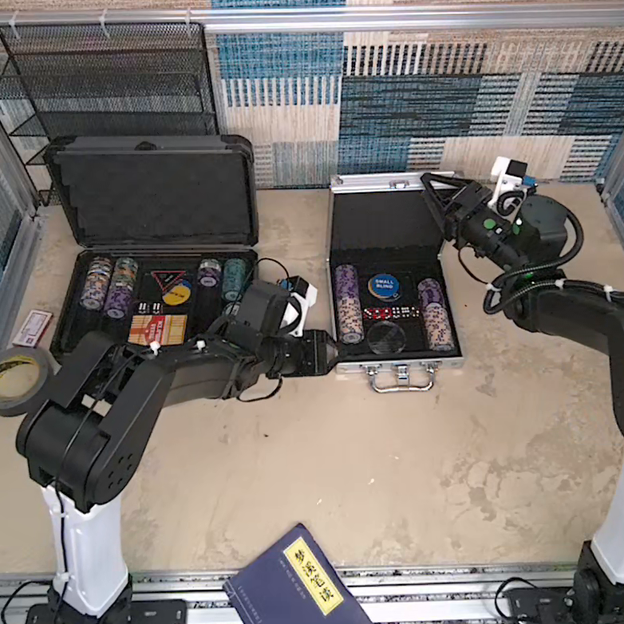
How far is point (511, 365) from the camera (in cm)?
98.3
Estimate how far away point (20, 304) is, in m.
1.08
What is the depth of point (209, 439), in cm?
91.3
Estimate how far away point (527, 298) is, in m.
0.75
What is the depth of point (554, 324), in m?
0.71
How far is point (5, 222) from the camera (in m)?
1.19
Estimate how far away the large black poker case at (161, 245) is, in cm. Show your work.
Edges: (64, 245), (258, 245)
Real size ~ 34.3 cm
Apparent size = 258 - 64 = 194 px
Focal length ~ 610 px
Depth = focal length * real size / apparent size = 610 * 34.3 / 194 = 107.9 cm
